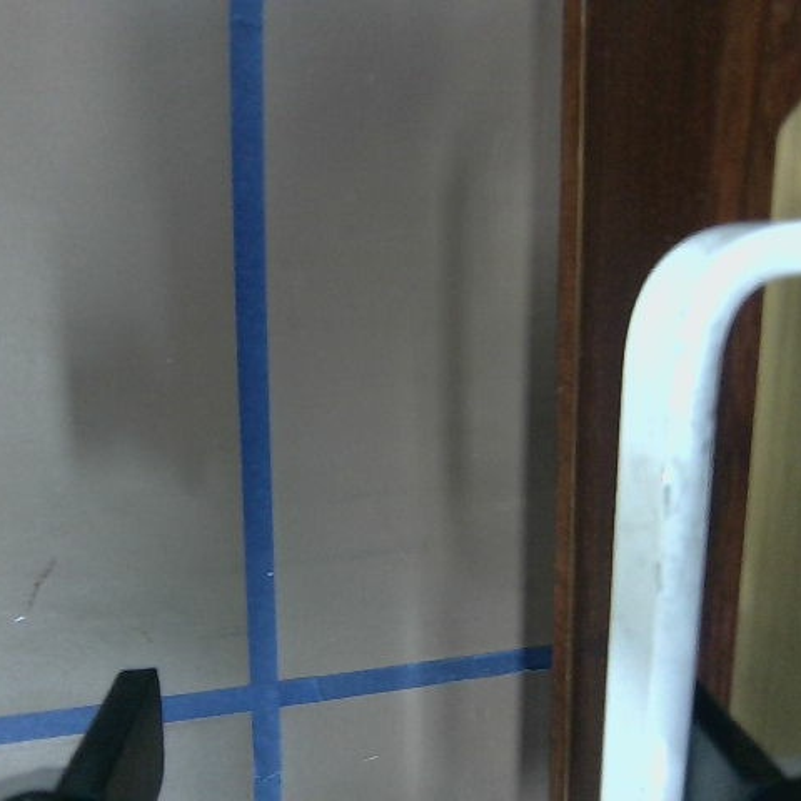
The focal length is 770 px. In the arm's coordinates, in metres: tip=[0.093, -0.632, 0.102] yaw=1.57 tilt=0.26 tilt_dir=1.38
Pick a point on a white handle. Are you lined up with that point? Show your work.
White handle: at (668, 501)
Spot straight below the gripper: (290, 525)
Offset right in the picture ≈ 0.041 m
Offset up in the picture ≈ 0.043 m
Picture right, in the arm's axes = (cos(yaw), sin(yaw)) = (cos(1.57), sin(1.57)) = (0.001, 1.000)
Picture up, in the arm's axes = (-sin(yaw), cos(yaw)) = (-1.000, 0.001)
Move = offset right · picture right + offset up · picture up = 0.041 · (0.001, 1.000) + 0.043 · (-1.000, 0.001) = (-0.043, 0.041) m
Target = tip + move = (0.093, -0.632) + (-0.043, 0.041) = (0.050, -0.591) m
Distance to move = √((-0.043)² + 0.041²) = 0.059 m
Lined up (within 0.02 m)? 0.059 ≥ 0.02, so no
